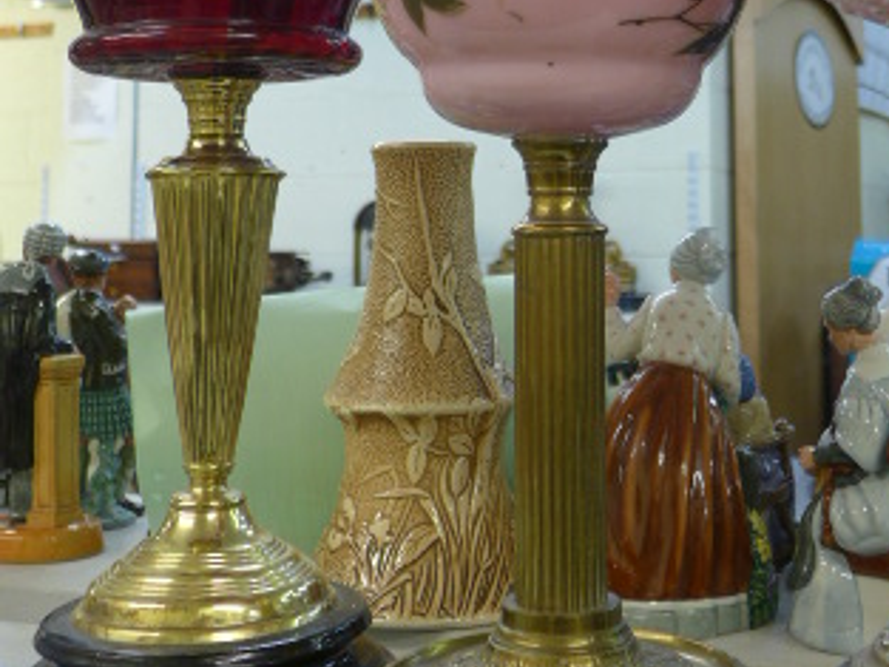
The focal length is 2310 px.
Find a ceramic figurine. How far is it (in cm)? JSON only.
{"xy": [677, 444], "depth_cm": 105.7}
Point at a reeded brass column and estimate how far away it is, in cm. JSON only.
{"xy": [211, 395], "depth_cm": 98.1}
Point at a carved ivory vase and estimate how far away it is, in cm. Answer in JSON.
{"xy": [421, 407], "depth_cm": 105.8}
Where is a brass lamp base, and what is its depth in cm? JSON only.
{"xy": [563, 631], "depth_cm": 85.7}
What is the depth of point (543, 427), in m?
0.867
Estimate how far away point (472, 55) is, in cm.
84.6
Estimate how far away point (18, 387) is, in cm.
129.4
